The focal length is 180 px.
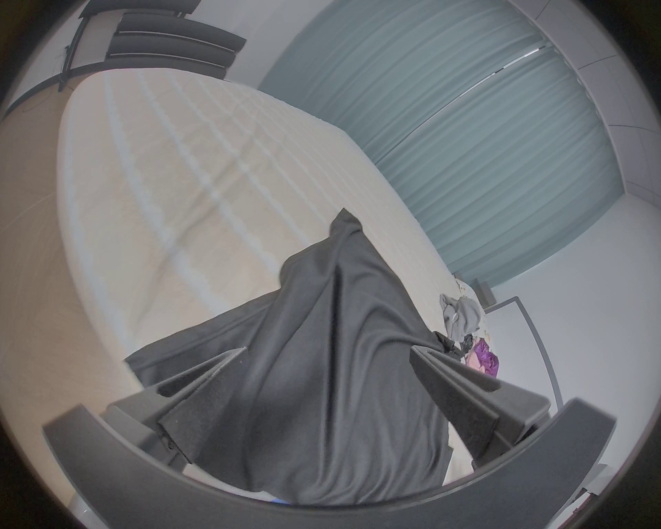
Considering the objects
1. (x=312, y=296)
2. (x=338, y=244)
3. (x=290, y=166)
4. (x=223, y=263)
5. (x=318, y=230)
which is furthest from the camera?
(x=290, y=166)

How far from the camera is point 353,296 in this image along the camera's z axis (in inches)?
9.76

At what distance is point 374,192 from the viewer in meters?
0.681

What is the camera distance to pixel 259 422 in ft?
0.341

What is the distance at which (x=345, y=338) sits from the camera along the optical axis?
0.196 metres

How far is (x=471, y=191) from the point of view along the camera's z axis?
1.203 meters

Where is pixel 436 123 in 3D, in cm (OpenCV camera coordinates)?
(85.7, -113.9, 107.0)

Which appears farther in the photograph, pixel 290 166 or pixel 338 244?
pixel 290 166

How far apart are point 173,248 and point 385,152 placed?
1.678 meters

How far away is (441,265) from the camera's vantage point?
107.5 centimetres

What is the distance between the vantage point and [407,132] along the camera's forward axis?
1.202 m

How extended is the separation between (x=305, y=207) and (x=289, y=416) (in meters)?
0.284

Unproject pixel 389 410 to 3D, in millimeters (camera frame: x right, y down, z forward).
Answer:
(82, 201, 195)

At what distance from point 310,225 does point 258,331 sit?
0.184 meters

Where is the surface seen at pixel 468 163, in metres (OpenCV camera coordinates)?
(1.135, -0.825, 1.115)

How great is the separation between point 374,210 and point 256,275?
47.3 centimetres

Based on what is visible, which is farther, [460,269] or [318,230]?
[460,269]

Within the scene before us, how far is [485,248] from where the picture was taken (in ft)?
4.435

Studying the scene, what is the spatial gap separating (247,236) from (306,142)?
0.416m

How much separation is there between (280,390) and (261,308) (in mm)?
73

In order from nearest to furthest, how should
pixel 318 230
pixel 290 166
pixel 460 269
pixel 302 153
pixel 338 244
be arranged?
pixel 338 244, pixel 318 230, pixel 290 166, pixel 302 153, pixel 460 269

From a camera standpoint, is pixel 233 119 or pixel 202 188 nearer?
pixel 202 188

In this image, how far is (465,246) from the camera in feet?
4.688
